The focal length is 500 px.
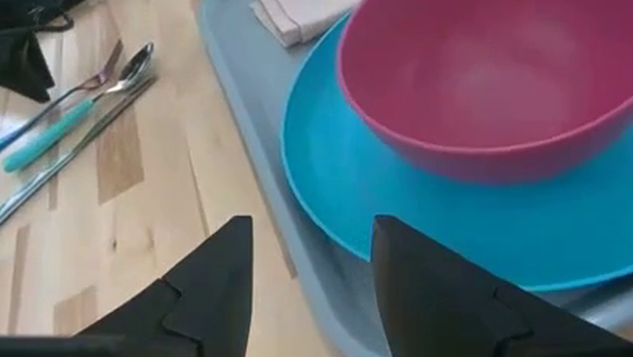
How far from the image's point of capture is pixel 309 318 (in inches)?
11.12

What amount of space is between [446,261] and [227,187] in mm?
290

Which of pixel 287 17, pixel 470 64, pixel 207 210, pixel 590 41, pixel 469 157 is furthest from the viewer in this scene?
pixel 287 17

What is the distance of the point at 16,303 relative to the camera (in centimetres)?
36.9

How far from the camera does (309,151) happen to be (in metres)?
0.319

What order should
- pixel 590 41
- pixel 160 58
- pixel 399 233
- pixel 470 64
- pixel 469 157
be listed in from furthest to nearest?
pixel 160 58 > pixel 470 64 > pixel 590 41 > pixel 469 157 > pixel 399 233

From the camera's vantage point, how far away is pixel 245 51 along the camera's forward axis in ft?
1.449

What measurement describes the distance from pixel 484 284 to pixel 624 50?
0.229 metres

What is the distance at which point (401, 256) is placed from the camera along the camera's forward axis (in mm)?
90

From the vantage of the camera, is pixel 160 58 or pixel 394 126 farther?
pixel 160 58

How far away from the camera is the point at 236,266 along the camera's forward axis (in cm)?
8.0

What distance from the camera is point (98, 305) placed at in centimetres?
34.0

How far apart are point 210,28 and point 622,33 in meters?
0.324

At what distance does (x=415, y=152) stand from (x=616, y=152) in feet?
0.368

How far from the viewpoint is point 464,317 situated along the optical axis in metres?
0.069

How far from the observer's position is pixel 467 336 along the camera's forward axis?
6.9 cm

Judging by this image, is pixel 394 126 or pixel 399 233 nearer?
pixel 399 233

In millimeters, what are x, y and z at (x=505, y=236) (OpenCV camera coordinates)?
(93, 28, 263)

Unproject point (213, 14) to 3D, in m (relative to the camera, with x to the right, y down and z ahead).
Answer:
(-0.102, -0.161, 0.476)

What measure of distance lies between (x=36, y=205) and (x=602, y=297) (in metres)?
0.425

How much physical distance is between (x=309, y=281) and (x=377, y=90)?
111 millimetres

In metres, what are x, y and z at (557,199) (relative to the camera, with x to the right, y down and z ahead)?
(0.119, 0.010, 0.265)

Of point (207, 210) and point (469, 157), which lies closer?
point (469, 157)
